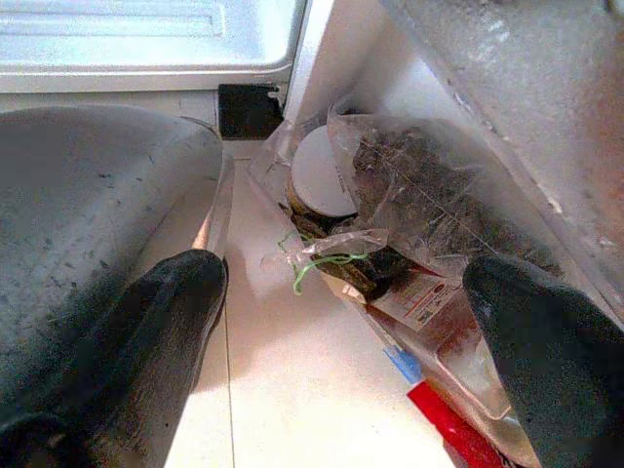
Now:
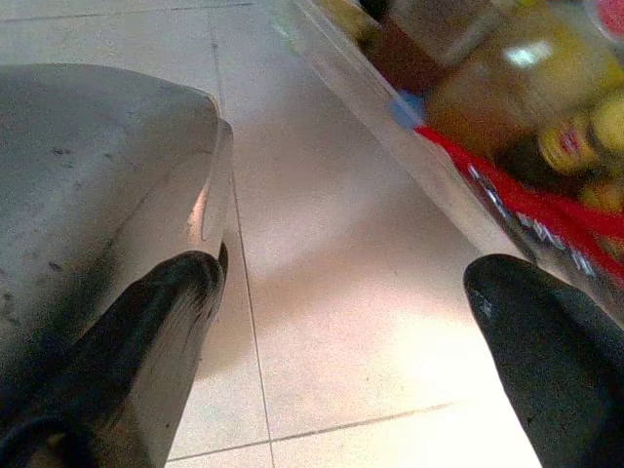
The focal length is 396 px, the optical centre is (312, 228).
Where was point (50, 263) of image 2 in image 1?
on the gripper
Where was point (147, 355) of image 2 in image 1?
on the gripper
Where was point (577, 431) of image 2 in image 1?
on the gripper
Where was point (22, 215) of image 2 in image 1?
moved
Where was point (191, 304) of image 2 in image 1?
on the gripper
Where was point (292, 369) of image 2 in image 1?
out of view
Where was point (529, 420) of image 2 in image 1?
on the gripper
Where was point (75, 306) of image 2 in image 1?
on the gripper
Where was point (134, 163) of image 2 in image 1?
moved
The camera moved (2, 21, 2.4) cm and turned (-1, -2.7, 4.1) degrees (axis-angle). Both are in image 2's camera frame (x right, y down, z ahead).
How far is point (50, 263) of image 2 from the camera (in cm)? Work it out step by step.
Match in image 1: it moves with the camera, so can't triangulate
Depth ≈ 7.8 cm
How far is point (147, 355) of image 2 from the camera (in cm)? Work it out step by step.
Match in image 1: it moves with the camera, so can't triangulate
Depth ≈ 6.2 cm
